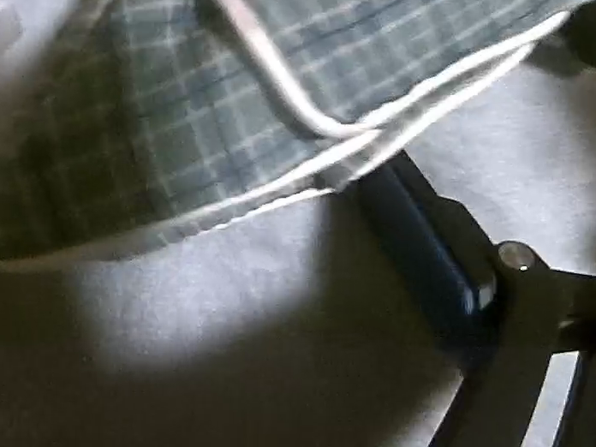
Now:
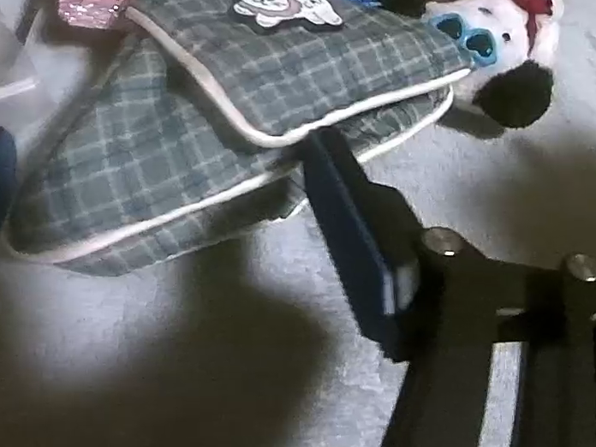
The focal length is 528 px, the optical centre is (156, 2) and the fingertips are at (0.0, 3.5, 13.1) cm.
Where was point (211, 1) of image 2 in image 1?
out of view
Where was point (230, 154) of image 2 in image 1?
[285, 130]
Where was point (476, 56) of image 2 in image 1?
out of view
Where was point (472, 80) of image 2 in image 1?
[563, 16]
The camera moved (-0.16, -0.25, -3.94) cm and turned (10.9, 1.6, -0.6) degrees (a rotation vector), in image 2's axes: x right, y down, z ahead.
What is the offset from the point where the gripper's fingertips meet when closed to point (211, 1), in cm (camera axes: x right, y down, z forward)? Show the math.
In image 1: out of view, so can't triangulate
Depth by eye ≈ 14.4 cm
Right of the camera = (x - centre x) × depth / focal length = (211 - 156) × 14.4 / 528 = 1.5 cm
Down from the camera = (y - centre y) × depth / focal length = (1 - 2) × 14.4 / 528 = 0.0 cm
Offset = (right, down, depth) - fingertips = (1.5, 0.0, 14.4) - (0.0, 3.5, 13.1) = (1.5, -3.5, 1.3) cm
Between the fingers? no
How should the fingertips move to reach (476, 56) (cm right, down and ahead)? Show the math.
In image 1: out of view, so can't triangulate
Depth by eye ≈ 14.9 cm
Right of the camera ≈ 10.5 cm
Down from the camera ≈ 1.8 cm
Offset = (right, down, depth) - fingertips = (10.5, 1.8, 14.9) - (0.0, 3.5, 13.1) = (10.5, -1.7, 1.8) cm
Between the fingers? no
